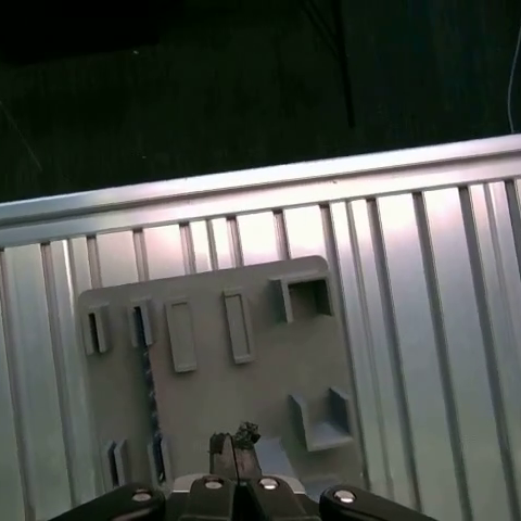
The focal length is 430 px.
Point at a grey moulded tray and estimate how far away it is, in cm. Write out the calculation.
Pixel: (197, 355)
Opposite edges: (92, 409), (349, 370)
Size in pixels = sqrt((349 - 92)^2 + (409 - 370)^2) = 260 px
Actual size: about 21.2 cm
Distance from the camera = focal length * actual size / size in pixels = 430 * 21.2 / 260 = 35.1 cm
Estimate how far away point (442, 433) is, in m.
0.354
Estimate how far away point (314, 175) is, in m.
0.362
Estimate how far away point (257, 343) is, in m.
0.351
